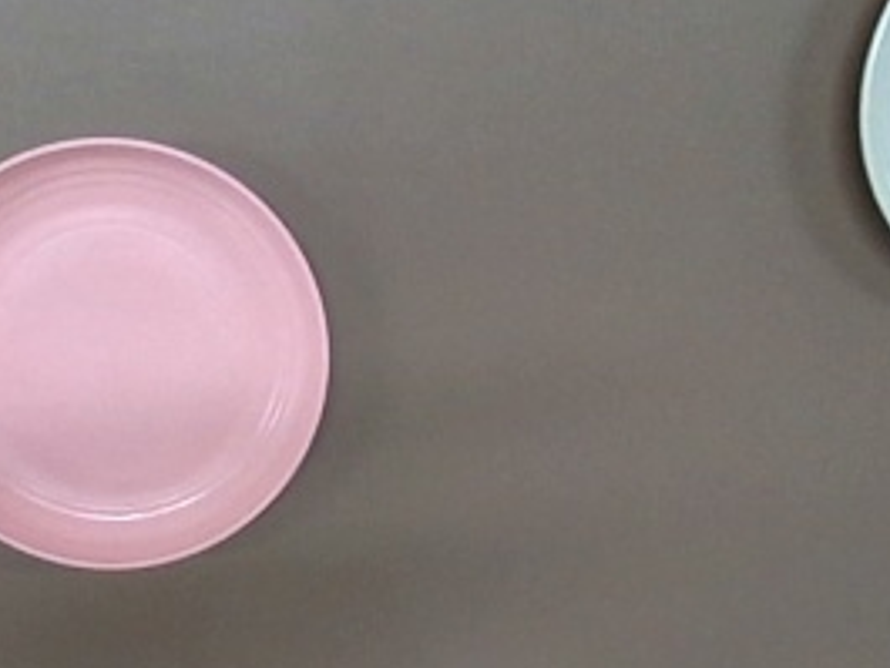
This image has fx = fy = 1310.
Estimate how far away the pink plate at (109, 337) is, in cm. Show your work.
True span: about 19.7 cm
Edge pixels: (109, 142), (109, 568)
Span in pixels = 568 - 142 = 426 px
Depth = focal length * true span / span in pixels = 1310 * 19.7 / 426 = 60.6 cm
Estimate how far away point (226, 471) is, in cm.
62.1
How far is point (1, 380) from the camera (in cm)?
61.0
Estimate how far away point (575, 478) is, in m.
0.644
